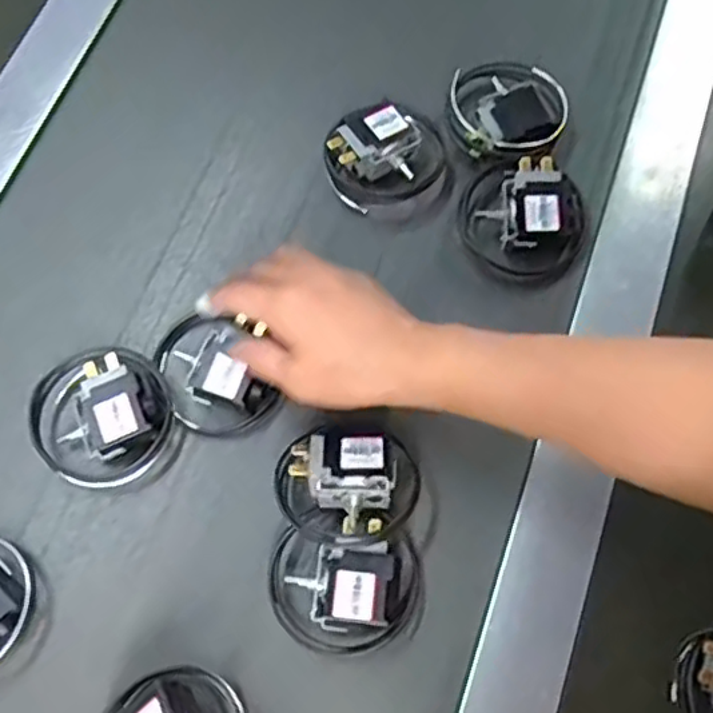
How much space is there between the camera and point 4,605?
0.407 meters

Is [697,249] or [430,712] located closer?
[430,712]

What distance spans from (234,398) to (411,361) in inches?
4.76

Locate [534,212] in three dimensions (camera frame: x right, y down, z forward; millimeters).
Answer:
(112, -90, 475)

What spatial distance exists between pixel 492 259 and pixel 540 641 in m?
0.235

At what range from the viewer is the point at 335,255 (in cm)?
50.9

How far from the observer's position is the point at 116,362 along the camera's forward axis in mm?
454

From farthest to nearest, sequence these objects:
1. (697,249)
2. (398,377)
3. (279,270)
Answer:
(697,249) → (279,270) → (398,377)

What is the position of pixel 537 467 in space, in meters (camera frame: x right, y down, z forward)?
(0.103, 0.063, 0.429)

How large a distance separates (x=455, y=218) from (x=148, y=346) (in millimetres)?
214

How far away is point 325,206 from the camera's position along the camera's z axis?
1.688 feet

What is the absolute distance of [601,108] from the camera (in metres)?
0.521

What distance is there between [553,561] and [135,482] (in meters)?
0.246

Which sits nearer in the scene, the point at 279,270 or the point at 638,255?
the point at 279,270

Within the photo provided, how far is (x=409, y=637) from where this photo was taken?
0.423 metres

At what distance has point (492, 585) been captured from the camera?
42.0 cm

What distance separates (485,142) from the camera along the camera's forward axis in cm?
50.4

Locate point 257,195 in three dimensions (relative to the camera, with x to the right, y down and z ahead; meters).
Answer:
(-0.068, -0.111, 0.520)

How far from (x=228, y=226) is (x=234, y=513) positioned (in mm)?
192

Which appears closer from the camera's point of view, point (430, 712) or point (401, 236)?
point (430, 712)

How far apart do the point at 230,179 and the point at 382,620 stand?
0.308 m

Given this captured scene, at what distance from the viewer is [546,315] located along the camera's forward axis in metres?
0.487

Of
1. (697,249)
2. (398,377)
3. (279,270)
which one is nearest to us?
(398,377)
